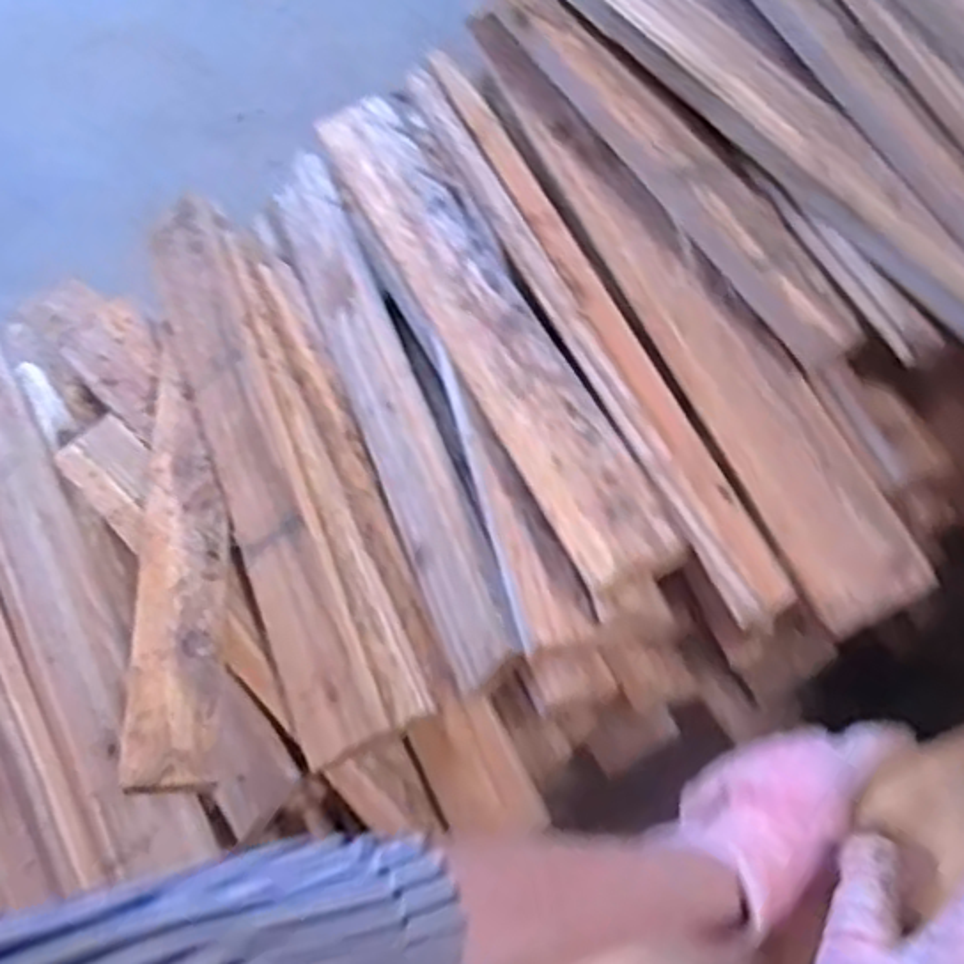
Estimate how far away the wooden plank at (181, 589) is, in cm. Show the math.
Endpoints: (169, 340), (124, 791)
Physical size ≈ 34.0 cm
Size in pixels = √((169 − 124)² + (791 − 340)²) = 453 px
Focal length ≈ 1010 px
Depth = focal length × physical size ÷ size in pixels = 1010 × 34.0 ÷ 453 = 75.8 cm
